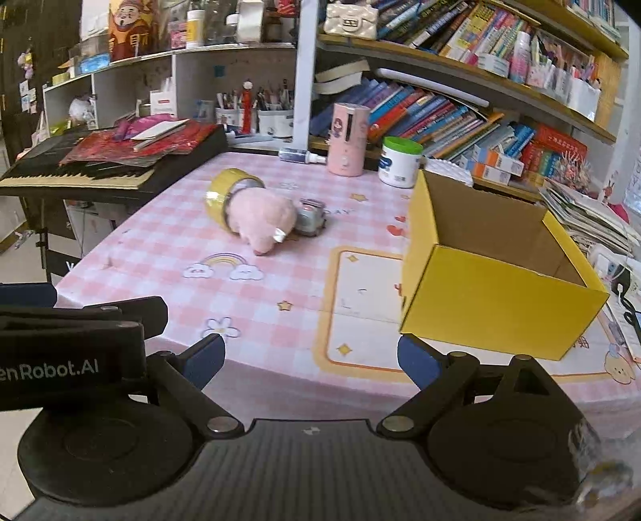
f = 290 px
The picture puts point (123, 185) at a depth of 56 cm.
Measured from the camera, the table at (160, 256) is 40 cm away.
From the pink plush toy at (263, 218) to the white jar at (401, 162) it is 40 cm.
Of the white jar at (401, 162) and the small grey toy car at (311, 216), nearest the camera position is the small grey toy car.
